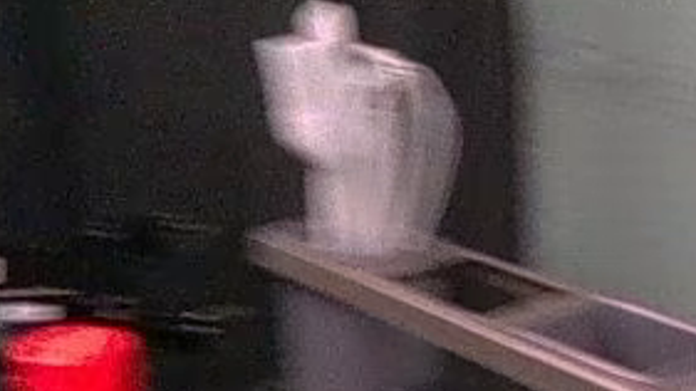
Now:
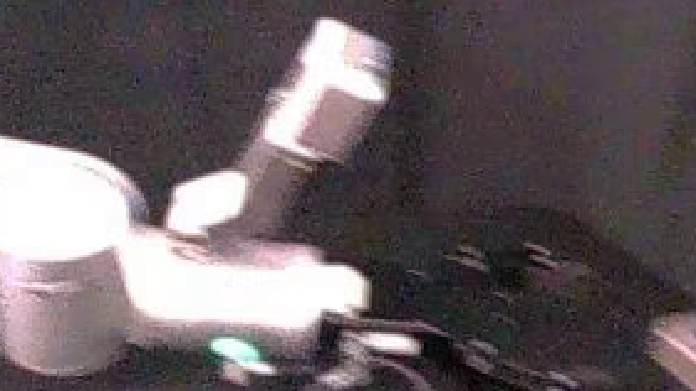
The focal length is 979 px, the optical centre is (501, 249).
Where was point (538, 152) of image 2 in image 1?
[194, 156]
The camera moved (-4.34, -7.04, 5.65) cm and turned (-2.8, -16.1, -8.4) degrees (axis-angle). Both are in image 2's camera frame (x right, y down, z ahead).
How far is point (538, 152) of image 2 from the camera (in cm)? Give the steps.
Same point in image 1: (194, 156)
Lens distortion: small
Corrected for the turn = (194, 156) rotated by (2.8, 16.1, 8.4) degrees = (496, 90)
Shift in y = 90 - 152 = -62 px
Pixels from centre = 90 - 249 = -159 px
Depth = (focal length × move down - pixels from centre × move ahead) / shift = (979 × (-7.04) - (-159) × 5.65) / (-62) = (-6892.16 - (-898.35)) / (-62) = -5993.81 / (-62) = 96.7 cm
